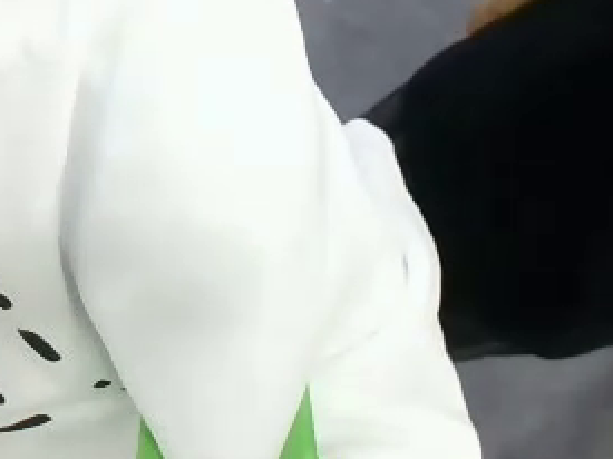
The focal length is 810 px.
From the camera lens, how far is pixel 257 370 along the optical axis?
11.8cm

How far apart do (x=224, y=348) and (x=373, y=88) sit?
5.675 ft

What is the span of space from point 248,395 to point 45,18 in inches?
2.46

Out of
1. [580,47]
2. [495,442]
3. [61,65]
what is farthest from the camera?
[495,442]

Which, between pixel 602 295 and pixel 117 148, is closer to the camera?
pixel 117 148

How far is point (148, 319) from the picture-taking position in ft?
0.38

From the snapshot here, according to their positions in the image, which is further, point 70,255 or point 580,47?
point 580,47

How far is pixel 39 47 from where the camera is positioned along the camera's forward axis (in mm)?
110

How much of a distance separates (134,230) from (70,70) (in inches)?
0.98

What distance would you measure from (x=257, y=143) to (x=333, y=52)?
1706mm

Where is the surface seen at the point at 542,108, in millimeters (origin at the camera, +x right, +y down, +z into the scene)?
(197, -100, 652)

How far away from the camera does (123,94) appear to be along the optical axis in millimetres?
112

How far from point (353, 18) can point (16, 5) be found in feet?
5.83

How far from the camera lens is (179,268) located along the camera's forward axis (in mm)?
114

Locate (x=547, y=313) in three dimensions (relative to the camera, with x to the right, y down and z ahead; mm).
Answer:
(223, 77, 728)

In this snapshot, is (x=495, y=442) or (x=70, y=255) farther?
(x=495, y=442)

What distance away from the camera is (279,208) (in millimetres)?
119

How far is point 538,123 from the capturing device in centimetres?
66.1

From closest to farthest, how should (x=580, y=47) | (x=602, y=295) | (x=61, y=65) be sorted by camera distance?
(x=61, y=65), (x=580, y=47), (x=602, y=295)

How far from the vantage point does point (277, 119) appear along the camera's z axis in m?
0.12

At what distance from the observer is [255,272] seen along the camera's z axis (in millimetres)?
117

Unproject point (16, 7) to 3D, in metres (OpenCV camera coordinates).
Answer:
(-0.043, -0.033, 0.112)
